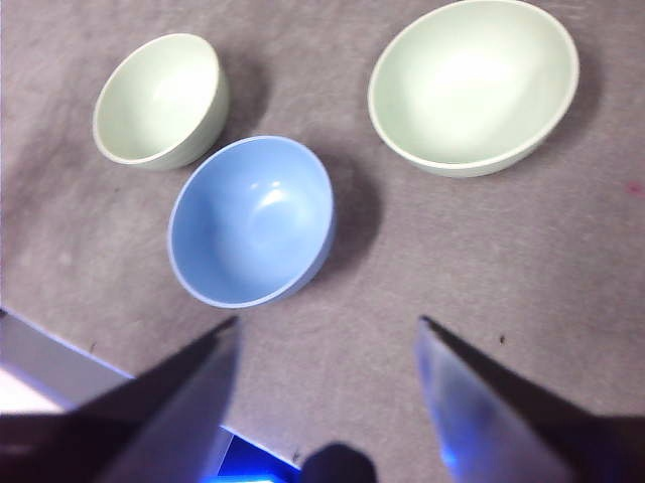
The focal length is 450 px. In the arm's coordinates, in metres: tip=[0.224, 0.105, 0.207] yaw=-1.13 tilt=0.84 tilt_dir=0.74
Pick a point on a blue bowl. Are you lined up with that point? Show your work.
Blue bowl: pixel (254, 220)
Spot straight below the gripper: (419, 394)
Error right in the image ≈ -0.132 m
Error up in the image ≈ 0.147 m
Image right, in the arm's axes = (cos(yaw), sin(yaw)) = (cos(-1.13), sin(-1.13)) = (0.427, -0.904)
Image up, in the arm's axes = (-sin(yaw), cos(yaw)) = (0.904, 0.427)
Move = error right × image right + error up × image up = -0.132 × (0.427, -0.904) + 0.147 × (0.904, 0.427) = (0.077, 0.182) m
Goal = tip + move = (0.224, 0.105) + (0.077, 0.182) = (0.301, 0.287) m
Length of the move = √(0.077² + 0.182²) = 0.198 m
Lined up (within 0.02 m)? 0.198 ≥ 0.02, so no
